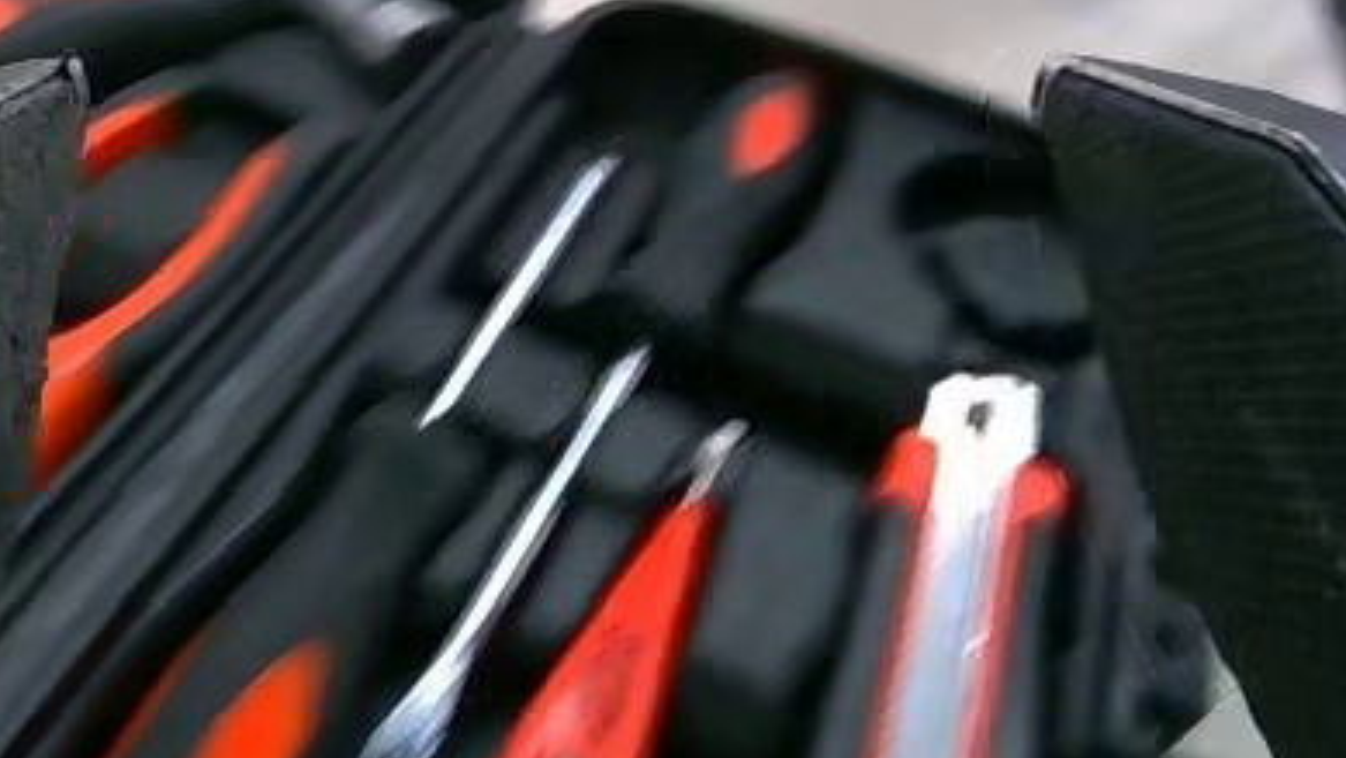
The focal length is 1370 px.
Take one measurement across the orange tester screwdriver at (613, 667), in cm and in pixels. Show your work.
Real span ≈ 1.5 cm
Edge pixels: (569, 647), (670, 694)
Span in the image = √((670 - 569)² + (694 - 647)²) = 111 px
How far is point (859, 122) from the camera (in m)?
0.271
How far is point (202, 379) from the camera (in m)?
0.203
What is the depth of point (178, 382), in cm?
20.1
